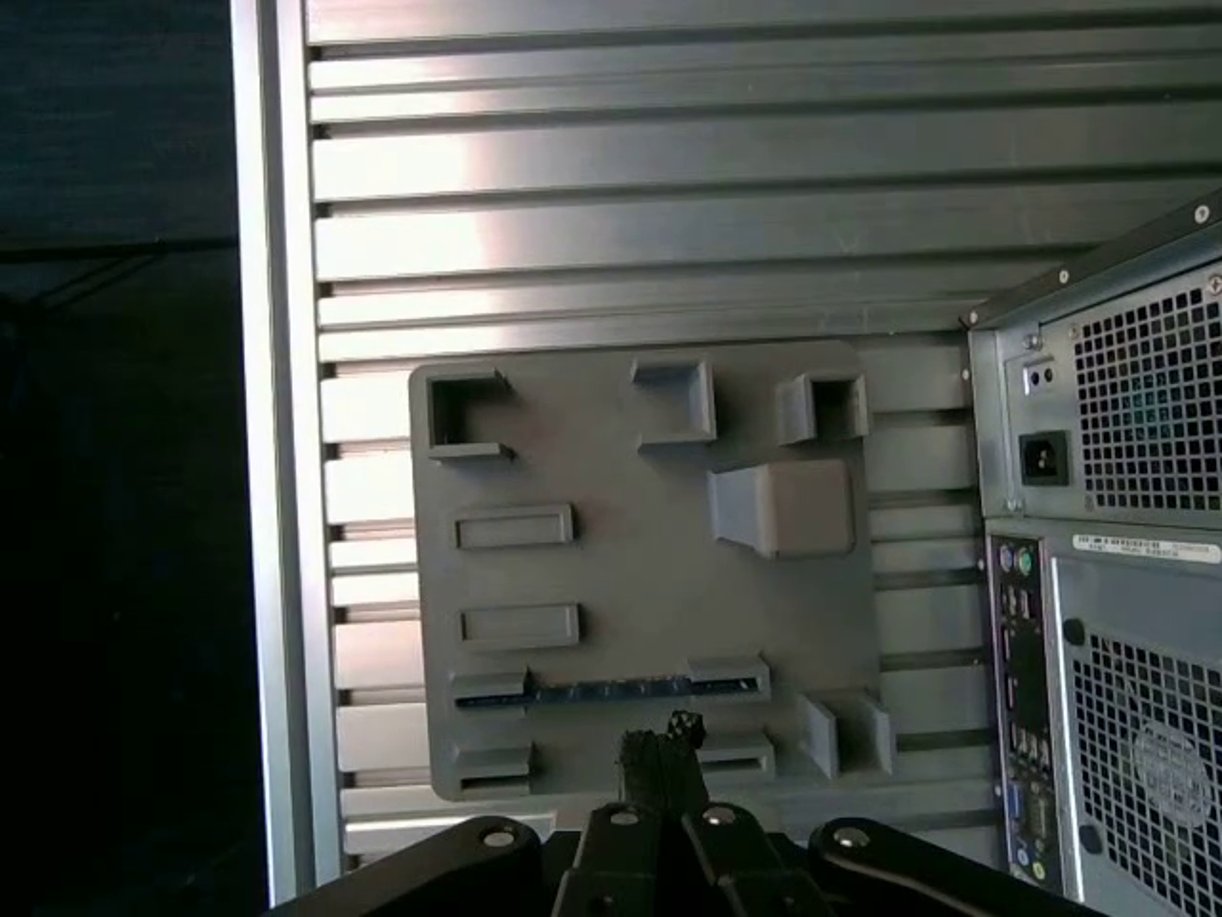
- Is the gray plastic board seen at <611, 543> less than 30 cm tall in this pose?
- yes
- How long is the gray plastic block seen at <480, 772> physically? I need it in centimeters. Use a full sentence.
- The longest side of the gray plastic block seen at <480, 772> is approximately 3.2 cm.
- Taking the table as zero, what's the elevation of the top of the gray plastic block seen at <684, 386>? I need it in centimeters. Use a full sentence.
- The top of the gray plastic block seen at <684, 386> is 4.7 cm above the table.
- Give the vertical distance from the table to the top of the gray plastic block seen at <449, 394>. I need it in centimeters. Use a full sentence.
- The top of the gray plastic block seen at <449, 394> is 4.7 cm above the table.
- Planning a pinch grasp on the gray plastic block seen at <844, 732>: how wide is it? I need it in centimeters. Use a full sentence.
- The real-world width of the gray plastic block seen at <844, 732> is close to 4.0 cm.
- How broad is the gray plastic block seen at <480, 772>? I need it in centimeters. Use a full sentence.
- The true width of the gray plastic block seen at <480, 772> is 2.1 cm.
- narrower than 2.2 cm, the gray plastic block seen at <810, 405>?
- no
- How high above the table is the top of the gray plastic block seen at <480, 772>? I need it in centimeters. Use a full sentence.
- Measured up from the table, the highest point of the gray plastic block seen at <480, 772> is at 3.0 cm.
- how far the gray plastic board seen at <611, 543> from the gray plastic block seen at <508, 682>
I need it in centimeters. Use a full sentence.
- distance from the gray plastic board seen at <611, 543> to the gray plastic block seen at <508, 682> is roughly 8.0 cm
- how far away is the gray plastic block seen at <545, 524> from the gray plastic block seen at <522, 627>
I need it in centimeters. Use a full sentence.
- In the real scene, the gray plastic block seen at <522, 627> and the gray plastic block seen at <545, 524> are separated by 4.9 cm, point to point.
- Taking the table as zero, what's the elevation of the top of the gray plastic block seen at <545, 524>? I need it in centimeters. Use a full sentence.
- Measured up from the table, the highest point of the gray plastic block seen at <545, 524> is at 1.9 cm.
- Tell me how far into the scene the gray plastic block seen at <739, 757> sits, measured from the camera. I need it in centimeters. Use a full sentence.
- Looking through the camera, the gray plastic block seen at <739, 757> is about 33.9 cm away.
